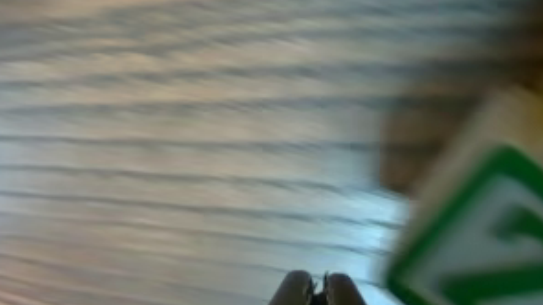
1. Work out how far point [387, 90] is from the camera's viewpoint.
The distance from the camera to point [387, 90] is 0.109 m.
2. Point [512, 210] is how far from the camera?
The z-distance from the camera to point [512, 210] is 0.077 m.
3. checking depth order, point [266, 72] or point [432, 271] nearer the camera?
Between point [266, 72] and point [432, 271], the lens is nearest to point [432, 271].
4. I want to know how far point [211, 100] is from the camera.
Relative to the camera, point [211, 100] sits at a depth of 0.126 m.
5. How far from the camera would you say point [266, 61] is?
The distance between the camera and point [266, 61] comes out to 0.118 m.
